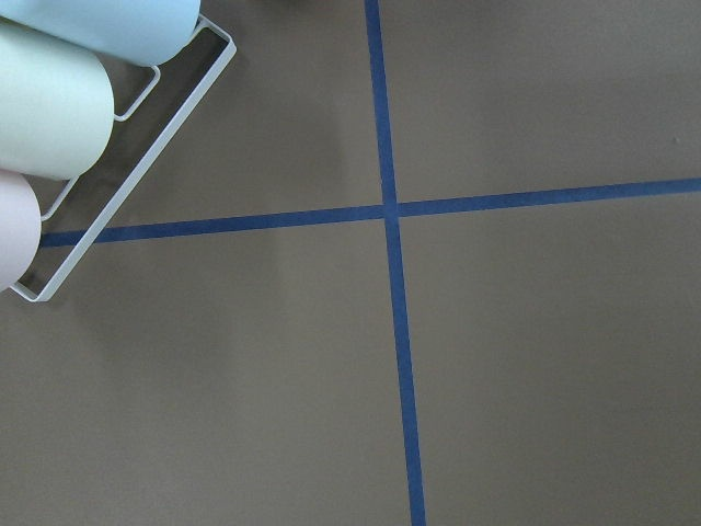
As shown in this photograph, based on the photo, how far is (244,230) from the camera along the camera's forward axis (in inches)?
13.99

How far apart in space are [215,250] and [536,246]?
22.4 cm

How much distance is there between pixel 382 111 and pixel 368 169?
0.139 feet

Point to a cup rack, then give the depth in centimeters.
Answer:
(160, 146), 35.2 centimeters

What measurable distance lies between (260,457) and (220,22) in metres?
0.306

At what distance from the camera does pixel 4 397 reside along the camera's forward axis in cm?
35.1

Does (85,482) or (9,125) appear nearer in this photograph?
(9,125)

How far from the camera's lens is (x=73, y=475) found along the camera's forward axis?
349 millimetres

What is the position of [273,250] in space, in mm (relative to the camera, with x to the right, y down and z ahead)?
(-54, -11, 355)

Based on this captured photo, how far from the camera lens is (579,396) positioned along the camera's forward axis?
35.1 centimetres

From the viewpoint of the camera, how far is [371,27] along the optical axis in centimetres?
36.1

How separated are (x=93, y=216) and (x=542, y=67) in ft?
1.090

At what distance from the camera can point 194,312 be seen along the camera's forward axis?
353 millimetres

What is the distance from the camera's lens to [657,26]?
1.186 ft

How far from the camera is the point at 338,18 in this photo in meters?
0.361

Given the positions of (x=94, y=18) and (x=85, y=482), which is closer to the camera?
(x=94, y=18)

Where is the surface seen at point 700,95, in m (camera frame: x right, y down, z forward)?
(0.248, -0.121, 0.360)

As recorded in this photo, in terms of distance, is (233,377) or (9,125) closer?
(9,125)
